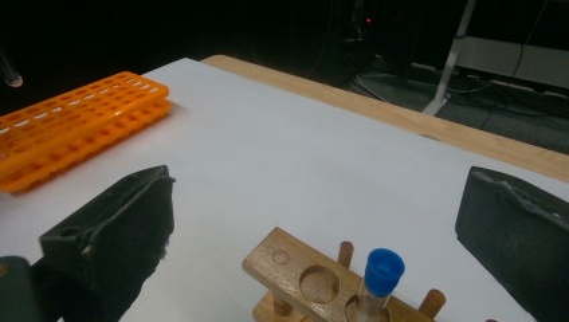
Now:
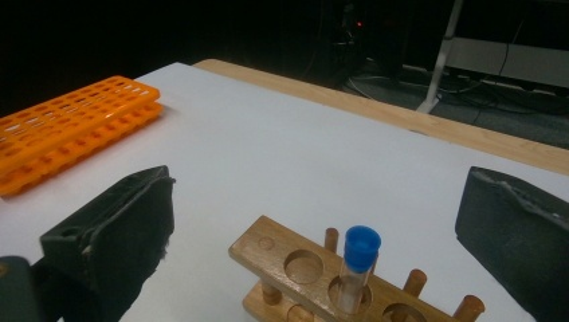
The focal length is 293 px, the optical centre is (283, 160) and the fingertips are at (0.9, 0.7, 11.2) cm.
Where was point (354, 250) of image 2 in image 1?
[376, 275]
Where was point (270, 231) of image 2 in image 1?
[284, 244]
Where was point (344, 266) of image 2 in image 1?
[363, 287]
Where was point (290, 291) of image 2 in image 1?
[306, 310]
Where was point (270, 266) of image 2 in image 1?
[285, 282]
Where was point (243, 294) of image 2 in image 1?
[253, 304]
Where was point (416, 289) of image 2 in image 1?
[433, 310]
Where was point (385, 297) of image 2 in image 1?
[403, 319]
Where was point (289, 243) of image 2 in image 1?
[304, 258]
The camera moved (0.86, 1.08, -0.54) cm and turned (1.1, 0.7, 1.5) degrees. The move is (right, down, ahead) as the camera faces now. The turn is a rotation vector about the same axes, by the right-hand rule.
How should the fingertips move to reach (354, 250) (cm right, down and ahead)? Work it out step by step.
Same point in image 1: (376, 275)
Lens distortion: small
With the camera's turn undone = (376, 275) rotated by (-1.1, -0.7, -1.5) degrees = (376, 279)
Disparity in y = 279 - 250 = 29 px
Pixels from centre = 279 - 160 = 119 px
Depth = (focal length * move down - pixels from centre * move ahead) / disparity = (293 * 1.08 - 119 * (-0.54)) / 29 = (316.44 - (-64.26)) / 29 = 380.7 / 29 = 13.1 cm
Right of the camera = (x - centre x) * depth / focal length = (354 - 283) * 13.1 / 293 = 3.2 cm
Down from the camera = (y - centre y) * depth / focal length = (250 - 160) * 13.1 / 293 = 4.0 cm
Offset = (right, down, depth) - fingertips = (3.2, 4.0, 13.1) - (0.9, 0.7, 11.2) = (2.3, 3.3, 1.9) cm
Would the fingertips close on that exact spot? no
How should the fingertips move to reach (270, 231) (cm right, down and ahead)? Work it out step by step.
Same point in image 1: (284, 244)
Lens distortion: small
With the camera's turn undone = (284, 244) rotated by (-1.1, -0.7, -1.5) degrees = (283, 250)
Disparity in y = 250 - 231 = 19 px
Pixels from centre = 250 - 160 = 90 px
Depth = (focal length * move down - pixels from centre * move ahead) / disparity = (293 * 1.08 - 90 * (-0.54)) / 19 = (316.44 - (-48.6)) / 19 = 365.04 / 19 = 19.2 cm
Right of the camera = (x - centre x) * depth / focal length = (270 - 283) * 19.2 / 293 = -0.9 cm
Down from the camera = (y - centre y) * depth / focal length = (231 - 160) * 19.2 / 293 = 4.7 cm
Offset = (right, down, depth) - fingertips = (-0.9, 4.7, 19.2) - (0.9, 0.7, 11.2) = (-1.8, 4.0, 8.0) cm
Would the fingertips close on that exact spot? no
